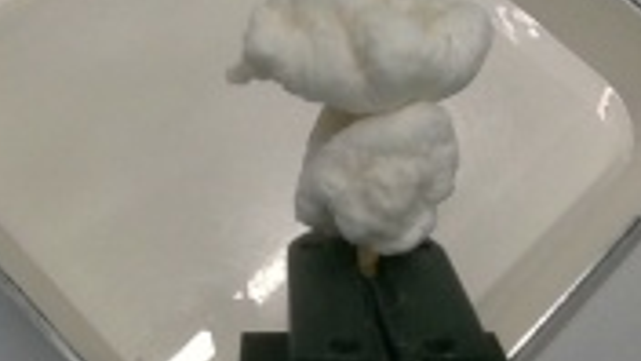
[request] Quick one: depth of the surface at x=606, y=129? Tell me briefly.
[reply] Roughly 0.197m from the viewpoint.
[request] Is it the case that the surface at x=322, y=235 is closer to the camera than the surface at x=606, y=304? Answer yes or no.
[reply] yes
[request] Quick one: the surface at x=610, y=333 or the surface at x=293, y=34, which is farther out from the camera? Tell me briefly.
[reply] Farther: the surface at x=610, y=333
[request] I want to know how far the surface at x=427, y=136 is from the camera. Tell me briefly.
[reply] Estimated at 0.096m.
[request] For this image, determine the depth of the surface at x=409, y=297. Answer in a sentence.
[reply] That's 0.091m.
